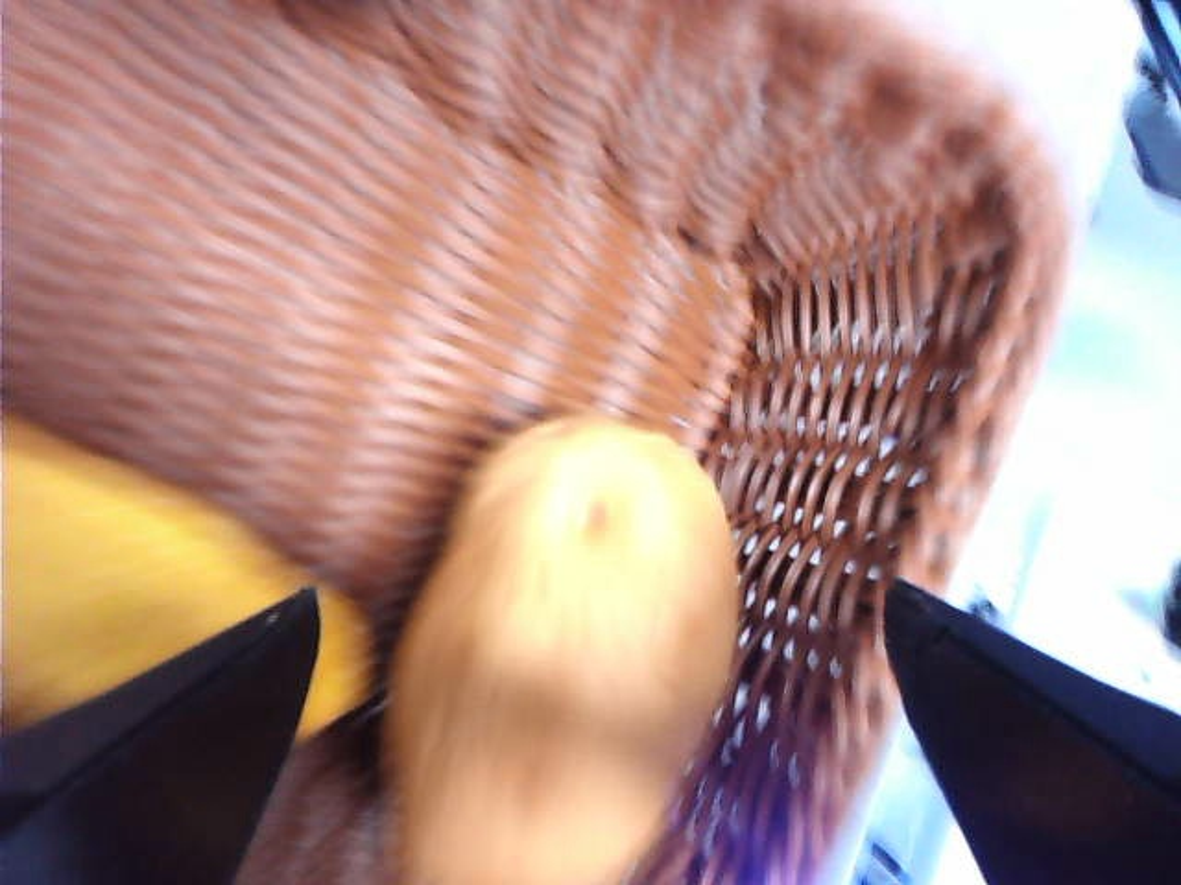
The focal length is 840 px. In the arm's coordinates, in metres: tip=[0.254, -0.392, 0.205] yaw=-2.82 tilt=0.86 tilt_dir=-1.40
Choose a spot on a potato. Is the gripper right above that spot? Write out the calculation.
Potato: at (563, 637)
Spot straight below the gripper: (561, 685)
Offset right in the picture: about 0.000 m
Offset up in the picture: about 0.010 m
Picture right, in the arm's axes = (cos(yaw), sin(yaw)) = (cos(-2.82), sin(-2.82)) = (-0.949, -0.316)
Picture up, in the arm's axes = (-sin(yaw), cos(yaw)) = (0.316, -0.949)
Move = offset right * picture right + offset up * picture up = 0.000 * (-0.949, -0.316) + 0.010 * (0.316, -0.949) = (0.003, -0.009) m
New position = tip + move = (0.254, -0.392) + (0.003, -0.009) = (0.257, -0.401) m
Distance to move = sqrt(0.003^2 + (-0.009)^2) = 0.009 m
Lined up (within 0.02 m)? 0.009 < 0.02, so yes
